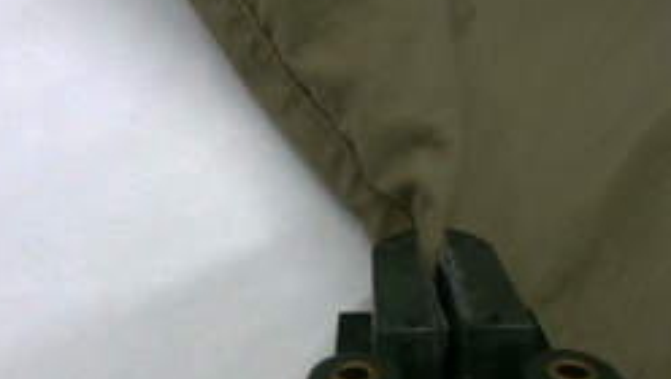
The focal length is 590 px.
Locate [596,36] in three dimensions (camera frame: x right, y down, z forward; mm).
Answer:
(71, -41, 157)

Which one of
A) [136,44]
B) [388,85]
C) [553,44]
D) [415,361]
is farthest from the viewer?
[553,44]

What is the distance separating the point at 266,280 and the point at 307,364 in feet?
0.060

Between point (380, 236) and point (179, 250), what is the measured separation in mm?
40

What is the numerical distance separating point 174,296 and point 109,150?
32 millimetres

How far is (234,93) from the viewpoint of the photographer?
0.402 ft

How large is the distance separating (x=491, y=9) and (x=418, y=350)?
10.3 cm

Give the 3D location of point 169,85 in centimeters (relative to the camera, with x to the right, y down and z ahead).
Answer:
(-3.4, -2.1, 12.8)

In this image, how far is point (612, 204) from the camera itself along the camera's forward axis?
130 mm

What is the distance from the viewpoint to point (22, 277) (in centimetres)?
10.9

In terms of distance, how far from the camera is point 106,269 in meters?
0.112

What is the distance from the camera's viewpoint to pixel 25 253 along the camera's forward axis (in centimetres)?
11.0

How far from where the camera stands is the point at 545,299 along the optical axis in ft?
0.376

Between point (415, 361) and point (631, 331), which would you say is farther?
point (631, 331)

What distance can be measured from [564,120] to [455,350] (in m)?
0.081

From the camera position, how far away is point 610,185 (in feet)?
0.433

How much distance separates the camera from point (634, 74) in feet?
0.505

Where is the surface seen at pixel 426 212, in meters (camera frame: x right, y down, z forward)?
(0.016, 0.004, 0.101)

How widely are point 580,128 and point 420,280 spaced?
7.5 centimetres

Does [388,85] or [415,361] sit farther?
[388,85]

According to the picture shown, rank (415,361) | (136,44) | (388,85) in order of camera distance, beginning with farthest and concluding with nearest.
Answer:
1. (136,44)
2. (388,85)
3. (415,361)

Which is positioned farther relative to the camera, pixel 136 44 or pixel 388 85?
pixel 136 44

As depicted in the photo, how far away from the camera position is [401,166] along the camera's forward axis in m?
0.104
